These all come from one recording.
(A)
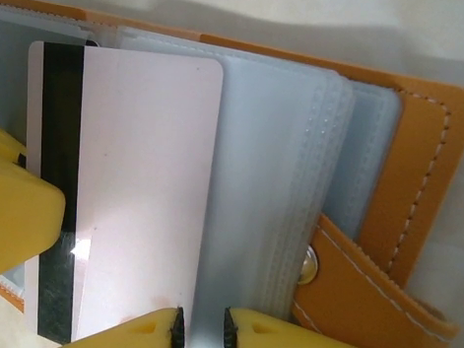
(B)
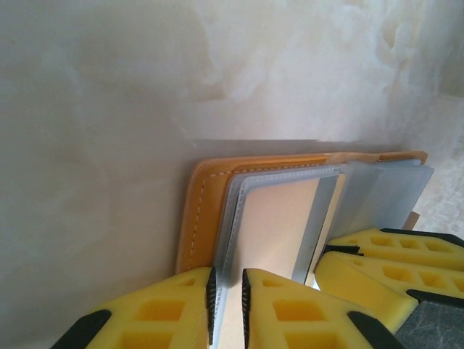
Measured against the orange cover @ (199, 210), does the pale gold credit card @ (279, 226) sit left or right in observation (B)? right
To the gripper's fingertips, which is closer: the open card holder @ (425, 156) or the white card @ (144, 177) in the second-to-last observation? the white card
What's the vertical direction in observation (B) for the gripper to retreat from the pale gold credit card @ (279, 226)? down
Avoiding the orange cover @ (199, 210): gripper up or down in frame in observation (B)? down
